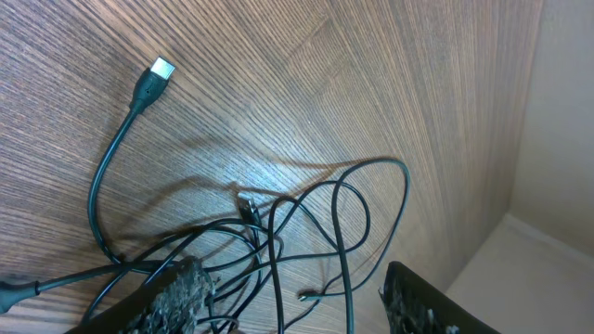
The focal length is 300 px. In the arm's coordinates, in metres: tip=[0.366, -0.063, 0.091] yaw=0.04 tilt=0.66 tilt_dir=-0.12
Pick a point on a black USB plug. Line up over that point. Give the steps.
Black USB plug: pixel (151, 83)
Going straight down, the gripper lands at: (179, 147)
Error right in the picture ≈ -0.007 m
Error up in the picture ≈ 0.038 m
Picture right, in the arm's axes = (cos(yaw), sin(yaw)) = (cos(0.04), sin(0.04)) = (0.999, 0.040)
Picture up, in the arm's axes = (-sin(yaw), cos(yaw)) = (-0.040, 0.999)
Move = error right × picture right + error up × picture up = -0.007 × (0.999, 0.040) + 0.038 × (-0.040, 0.999) = (-0.009, 0.038) m
New position = tip + move = (0.366, -0.063) + (-0.009, 0.038) = (0.357, -0.025) m
Distance to move = √((-0.009)² + 0.038²) = 0.039 m
Lined up before the move (within 0.02 m)? 0.039 ≥ 0.02, so no
